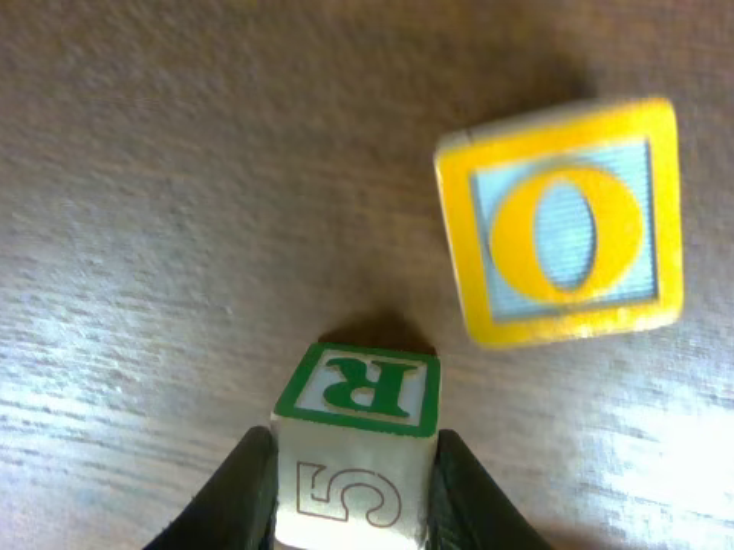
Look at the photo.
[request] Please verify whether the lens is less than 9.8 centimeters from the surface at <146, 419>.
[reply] no
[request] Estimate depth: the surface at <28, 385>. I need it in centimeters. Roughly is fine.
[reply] approx. 13 centimeters
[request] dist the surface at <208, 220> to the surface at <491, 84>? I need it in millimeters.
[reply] approx. 66 millimeters
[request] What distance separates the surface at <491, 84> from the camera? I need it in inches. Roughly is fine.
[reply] approx. 4 inches
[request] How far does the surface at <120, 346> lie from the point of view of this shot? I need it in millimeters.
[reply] approx. 125 millimeters
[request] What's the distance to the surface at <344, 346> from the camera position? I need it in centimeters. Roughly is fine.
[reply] approx. 11 centimeters
